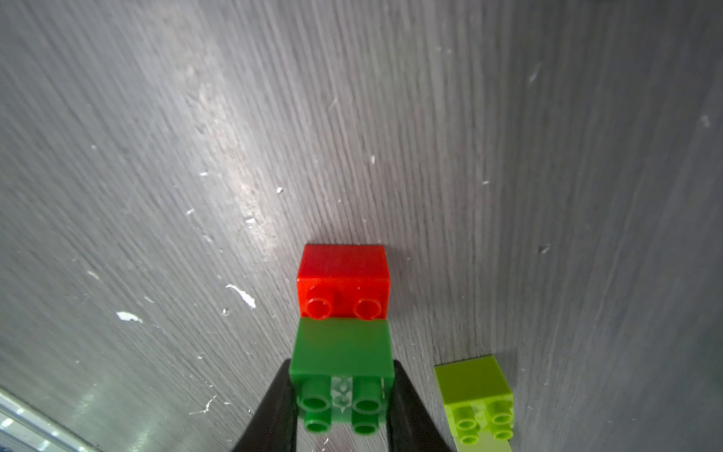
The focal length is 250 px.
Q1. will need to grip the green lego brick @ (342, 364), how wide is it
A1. 0.032 m

